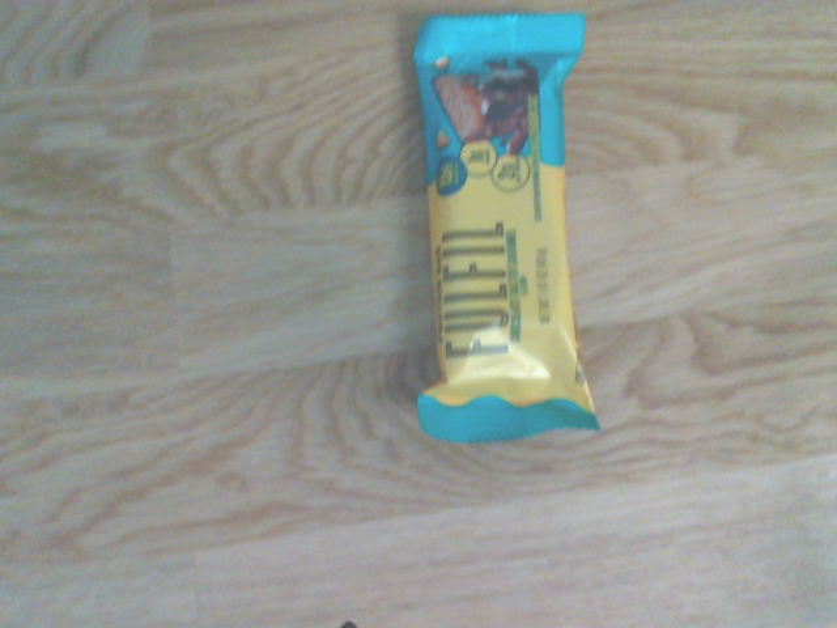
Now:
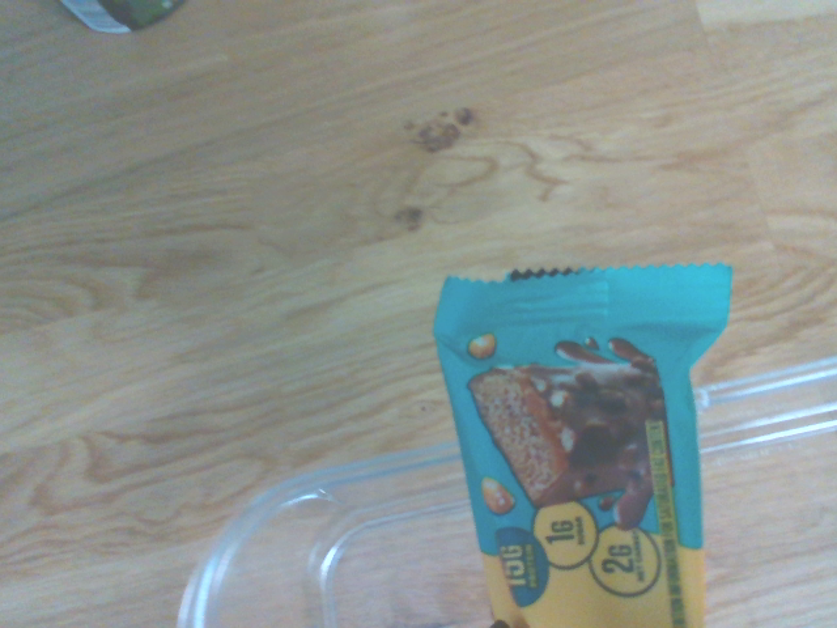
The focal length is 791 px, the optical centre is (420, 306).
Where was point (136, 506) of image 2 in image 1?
[751, 401]
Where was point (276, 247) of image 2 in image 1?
out of view
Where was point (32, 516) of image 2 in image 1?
[622, 400]
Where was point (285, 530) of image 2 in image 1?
out of view
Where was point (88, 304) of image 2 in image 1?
[674, 157]
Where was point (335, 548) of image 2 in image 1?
out of view
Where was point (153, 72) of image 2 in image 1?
out of view
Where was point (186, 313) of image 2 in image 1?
[794, 183]
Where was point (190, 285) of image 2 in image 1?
[796, 151]
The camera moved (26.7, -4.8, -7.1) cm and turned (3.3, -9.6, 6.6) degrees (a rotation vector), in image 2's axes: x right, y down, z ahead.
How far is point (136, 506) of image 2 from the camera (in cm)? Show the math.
Match in image 1: (751, 401)
Lens distortion: small
Corrected for the turn = (751, 401) rotated by (-3.3, 9.6, -6.6) degrees = (936, 408)
Parallax in x = 936 - 136 = 800 px
Pixels from centre = 936 - 420 = 516 px
Depth = (focal length * move right - pixels from centre * move ahead) / parallax = (791 * 26.7 - 516 * (-7.1)) / 800 = (21119.7 - (-3663.6)) / 800 = 24783.3 / 800 = 31.0 cm
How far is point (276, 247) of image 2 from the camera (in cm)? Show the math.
Match in image 1: out of view, so can't triangulate
Depth: about 32.8 cm
